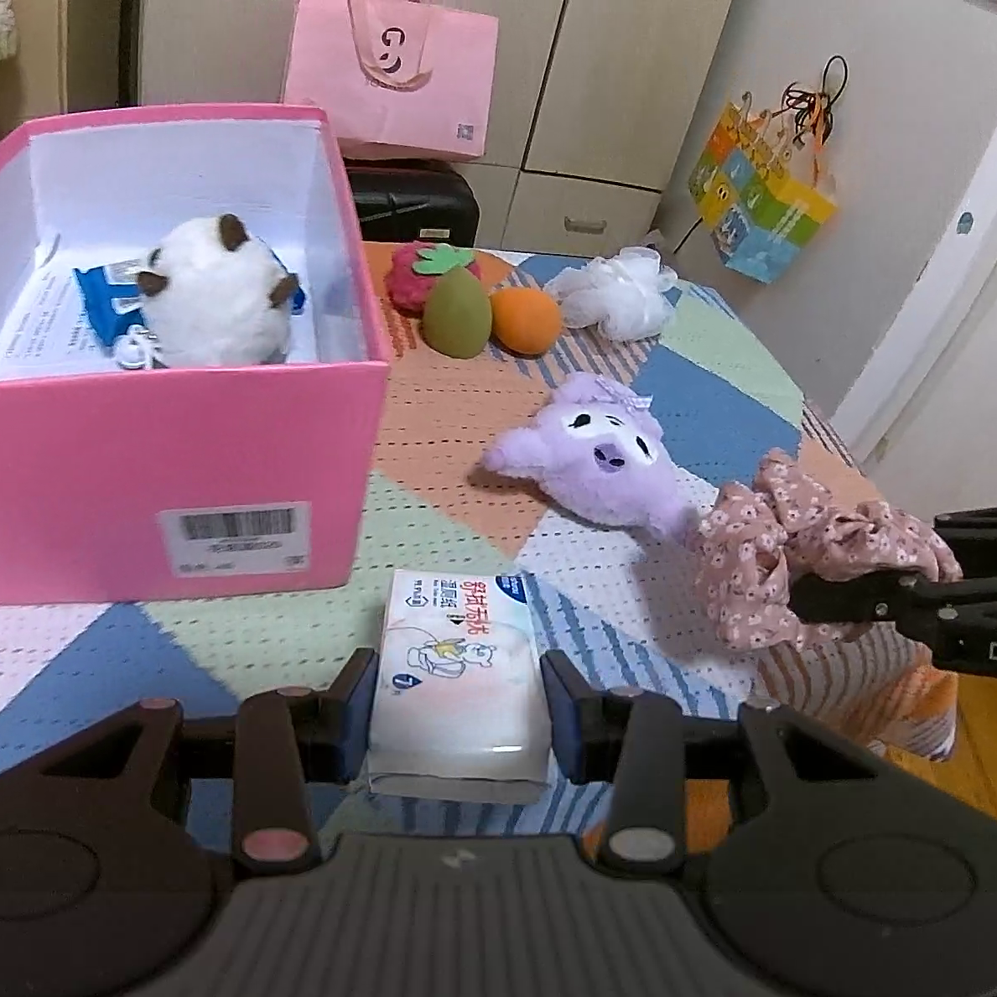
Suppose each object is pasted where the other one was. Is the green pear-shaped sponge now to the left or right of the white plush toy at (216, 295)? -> left
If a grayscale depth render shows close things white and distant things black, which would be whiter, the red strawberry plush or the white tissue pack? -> the white tissue pack
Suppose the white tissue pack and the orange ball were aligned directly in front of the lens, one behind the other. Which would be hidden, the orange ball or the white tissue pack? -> the orange ball
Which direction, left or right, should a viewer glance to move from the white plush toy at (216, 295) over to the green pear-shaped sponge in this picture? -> right
